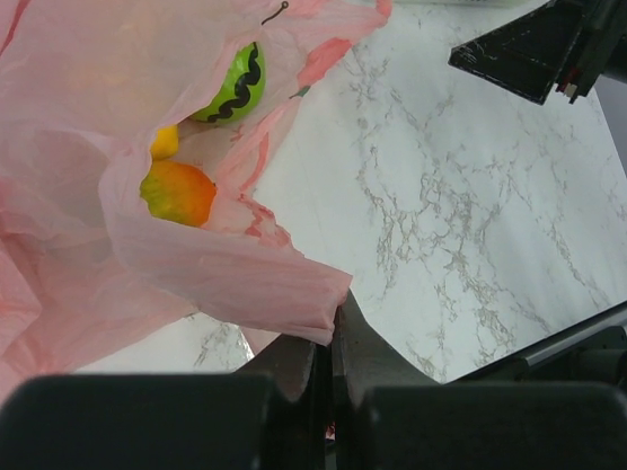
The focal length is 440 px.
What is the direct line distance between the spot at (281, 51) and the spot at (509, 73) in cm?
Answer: 19.8 cm
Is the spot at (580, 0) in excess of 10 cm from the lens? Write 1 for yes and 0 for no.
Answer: 1
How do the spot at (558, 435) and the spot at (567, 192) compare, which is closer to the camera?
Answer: the spot at (558, 435)
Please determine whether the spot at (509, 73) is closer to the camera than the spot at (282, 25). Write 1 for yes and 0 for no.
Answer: 1
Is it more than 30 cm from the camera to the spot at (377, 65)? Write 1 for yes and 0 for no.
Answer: 1
